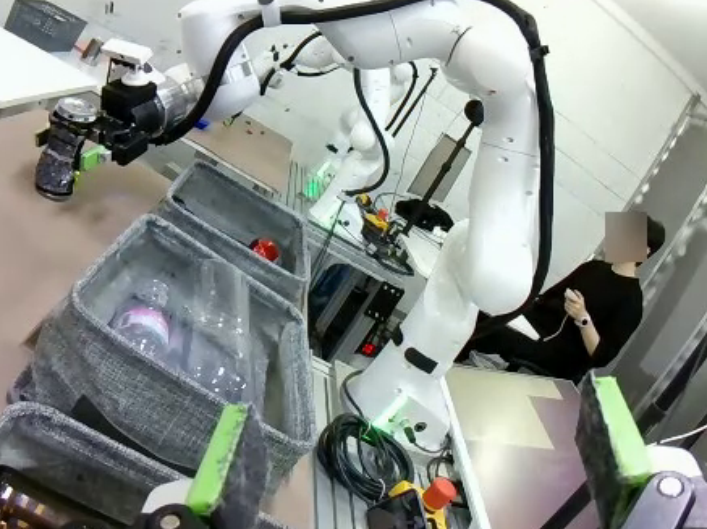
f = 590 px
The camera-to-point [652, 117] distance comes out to 3.25 meters.
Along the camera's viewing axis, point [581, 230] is 3.44 meters out.
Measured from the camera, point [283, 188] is 2.06 meters away.
